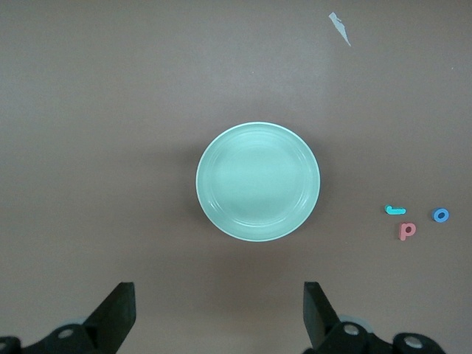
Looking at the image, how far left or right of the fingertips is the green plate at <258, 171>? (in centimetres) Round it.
right 4 cm
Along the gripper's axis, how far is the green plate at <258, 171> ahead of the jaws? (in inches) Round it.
roughly 12 in
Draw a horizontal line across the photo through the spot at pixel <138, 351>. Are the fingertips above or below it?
above
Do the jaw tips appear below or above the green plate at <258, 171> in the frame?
below
